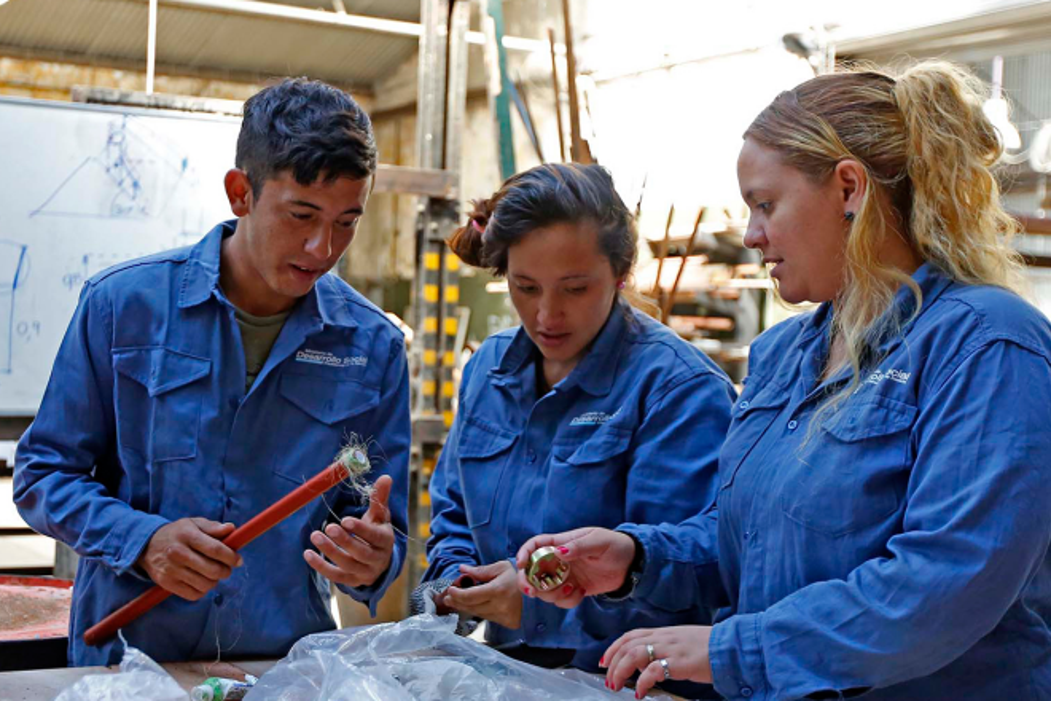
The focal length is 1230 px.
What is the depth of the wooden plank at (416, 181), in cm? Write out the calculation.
Endpoints: (374, 176), (458, 185)
Physical size ≈ 38.1 cm
Apparent size = √((458 − 374)² + (185 − 176)²) = 84 px
Depth = focal length × physical size / apparent size = 1230 × 38.1 / 84 = 557.9 cm
